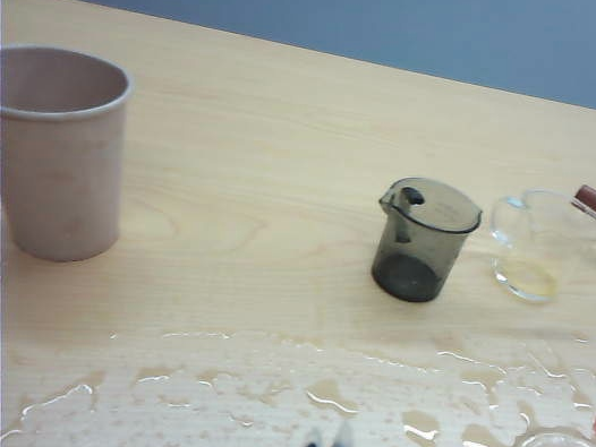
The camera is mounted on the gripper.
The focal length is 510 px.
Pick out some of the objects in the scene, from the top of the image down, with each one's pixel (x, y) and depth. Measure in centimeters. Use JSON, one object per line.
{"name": "beige cup", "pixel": [62, 111], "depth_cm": 28.1}
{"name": "gray measuring cup", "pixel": [428, 223], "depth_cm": 34.7}

